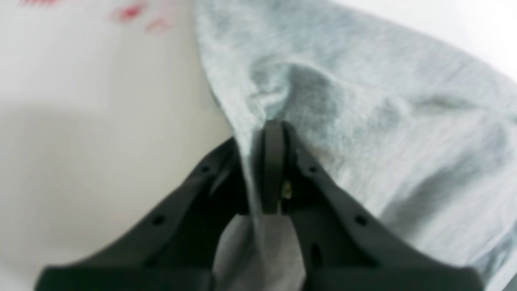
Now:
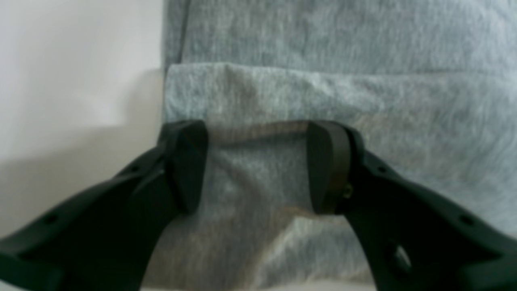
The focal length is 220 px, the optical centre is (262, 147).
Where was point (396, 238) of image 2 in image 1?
on the gripper
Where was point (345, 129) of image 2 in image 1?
on the gripper
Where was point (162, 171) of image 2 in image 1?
on the gripper
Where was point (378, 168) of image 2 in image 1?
on the gripper
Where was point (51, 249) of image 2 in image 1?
on the gripper
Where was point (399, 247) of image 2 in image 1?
on the gripper
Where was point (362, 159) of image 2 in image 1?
on the gripper
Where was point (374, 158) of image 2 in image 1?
on the gripper
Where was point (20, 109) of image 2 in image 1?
out of view
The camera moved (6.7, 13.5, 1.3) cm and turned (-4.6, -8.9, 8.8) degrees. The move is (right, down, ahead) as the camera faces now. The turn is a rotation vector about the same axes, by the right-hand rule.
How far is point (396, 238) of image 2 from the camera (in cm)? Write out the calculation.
In image 1: it moves with the camera, so can't triangulate
Depth ≈ 6.7 cm
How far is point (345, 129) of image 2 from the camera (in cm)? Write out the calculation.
In image 1: it moves with the camera, so can't triangulate
Depth ≈ 8.5 cm
